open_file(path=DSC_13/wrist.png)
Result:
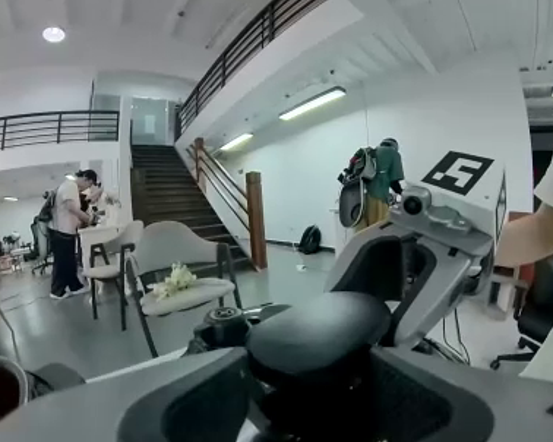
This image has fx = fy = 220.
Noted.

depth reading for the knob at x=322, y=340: 0.1 m.
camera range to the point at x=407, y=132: 2.5 m.
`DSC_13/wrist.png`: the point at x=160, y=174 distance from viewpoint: 4.3 m.
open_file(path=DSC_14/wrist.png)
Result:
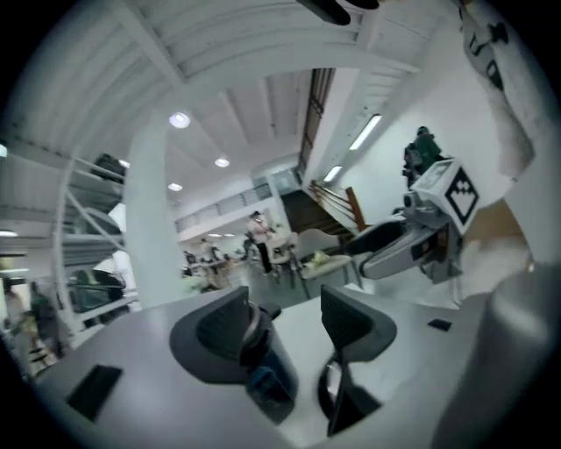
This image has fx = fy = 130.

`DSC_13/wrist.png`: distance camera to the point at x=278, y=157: 4.3 m.
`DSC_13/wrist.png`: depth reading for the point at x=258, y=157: 4.8 m.
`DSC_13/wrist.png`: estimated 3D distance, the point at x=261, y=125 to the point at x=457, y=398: 4.9 m.
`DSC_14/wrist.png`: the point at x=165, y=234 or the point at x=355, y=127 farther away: The point at x=355, y=127.
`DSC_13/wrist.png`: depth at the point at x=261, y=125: 4.5 m.
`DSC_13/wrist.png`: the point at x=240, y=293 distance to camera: 2.2 m.
